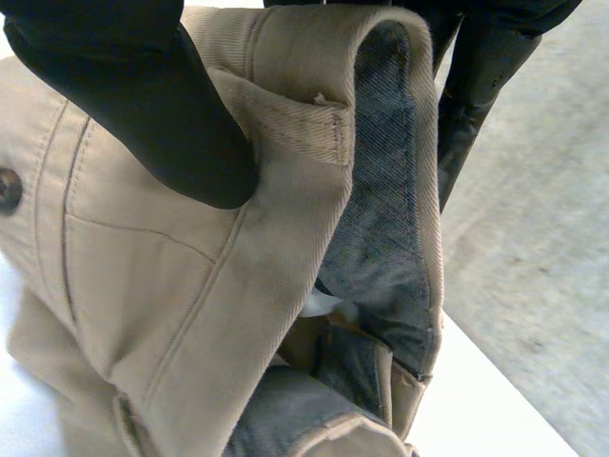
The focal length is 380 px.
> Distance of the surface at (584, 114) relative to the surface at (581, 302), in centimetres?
28.2
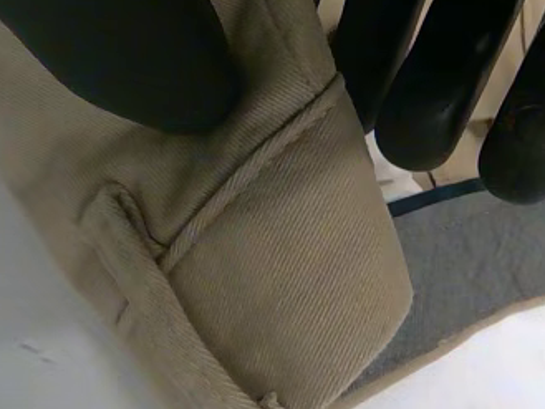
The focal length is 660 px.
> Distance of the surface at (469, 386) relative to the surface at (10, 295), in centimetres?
13.0
